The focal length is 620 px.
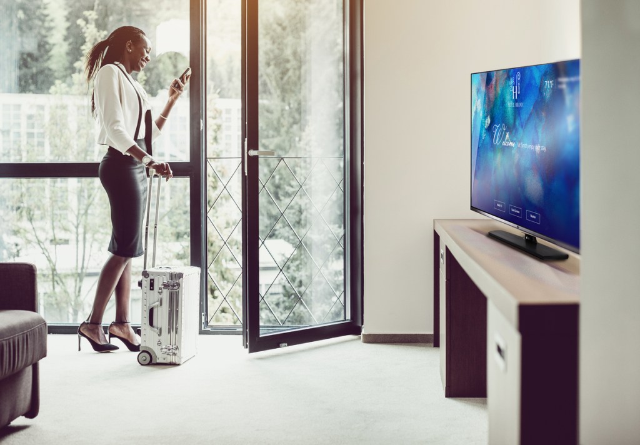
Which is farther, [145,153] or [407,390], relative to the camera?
[145,153]

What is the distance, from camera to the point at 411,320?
331cm

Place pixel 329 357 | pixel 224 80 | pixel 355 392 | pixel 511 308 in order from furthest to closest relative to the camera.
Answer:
pixel 224 80
pixel 329 357
pixel 355 392
pixel 511 308

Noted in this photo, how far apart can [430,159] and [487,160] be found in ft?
2.71

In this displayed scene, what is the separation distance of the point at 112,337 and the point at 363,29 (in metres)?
2.12

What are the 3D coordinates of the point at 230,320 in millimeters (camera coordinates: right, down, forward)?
(-528, 580, 3654)

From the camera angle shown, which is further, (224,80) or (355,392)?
(224,80)

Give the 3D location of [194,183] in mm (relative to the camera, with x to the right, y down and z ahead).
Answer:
(-719, -223, 3518)

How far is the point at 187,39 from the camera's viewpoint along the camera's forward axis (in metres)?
3.47

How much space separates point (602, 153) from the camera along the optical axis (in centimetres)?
129

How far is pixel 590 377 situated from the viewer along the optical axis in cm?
134

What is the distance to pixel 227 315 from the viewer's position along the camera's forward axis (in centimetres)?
365

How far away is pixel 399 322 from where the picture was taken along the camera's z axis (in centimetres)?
332

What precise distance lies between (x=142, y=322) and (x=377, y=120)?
157cm

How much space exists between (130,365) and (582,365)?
219 centimetres

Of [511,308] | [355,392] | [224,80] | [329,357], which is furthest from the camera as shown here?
[224,80]

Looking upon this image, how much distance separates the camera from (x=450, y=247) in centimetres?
223

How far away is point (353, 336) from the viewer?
3.43 meters

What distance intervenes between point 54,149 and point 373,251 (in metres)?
1.91

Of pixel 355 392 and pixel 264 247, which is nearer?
pixel 355 392

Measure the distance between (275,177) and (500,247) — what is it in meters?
1.49

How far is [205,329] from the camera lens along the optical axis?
3.55 m

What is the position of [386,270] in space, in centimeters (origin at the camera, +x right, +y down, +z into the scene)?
(36, 26, 331)
